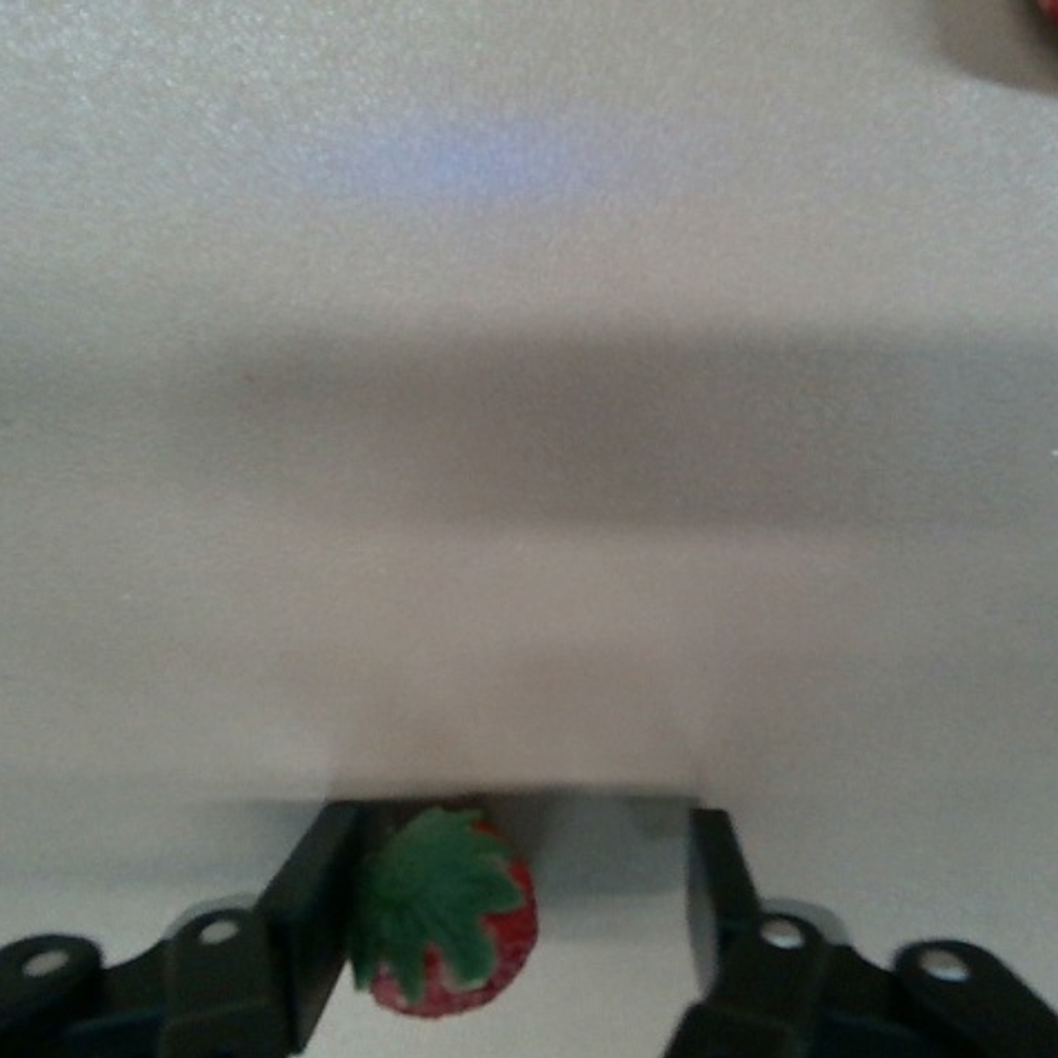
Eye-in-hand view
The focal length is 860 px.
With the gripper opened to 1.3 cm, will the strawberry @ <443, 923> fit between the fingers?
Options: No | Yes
No
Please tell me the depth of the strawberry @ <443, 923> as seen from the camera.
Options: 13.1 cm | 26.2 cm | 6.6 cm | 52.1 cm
13.1 cm
